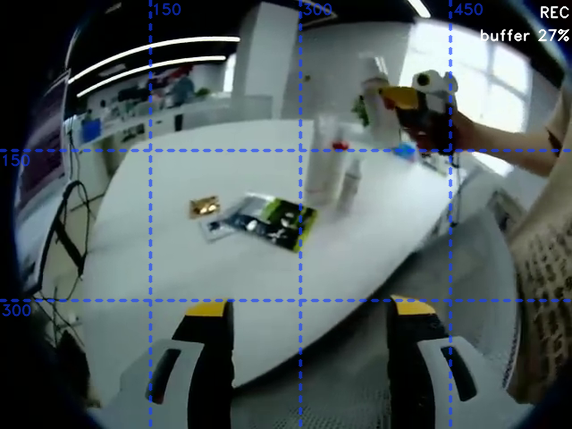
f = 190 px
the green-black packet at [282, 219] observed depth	13 in
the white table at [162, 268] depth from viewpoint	9 in
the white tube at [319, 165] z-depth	14 in
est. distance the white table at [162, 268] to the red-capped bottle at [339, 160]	15 in
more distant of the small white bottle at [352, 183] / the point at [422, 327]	the small white bottle at [352, 183]
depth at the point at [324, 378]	6 in
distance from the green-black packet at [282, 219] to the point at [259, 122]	39 in
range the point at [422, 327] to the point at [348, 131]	52 in
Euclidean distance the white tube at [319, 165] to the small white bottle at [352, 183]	3 in
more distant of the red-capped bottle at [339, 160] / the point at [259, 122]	the point at [259, 122]
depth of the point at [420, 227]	16 in
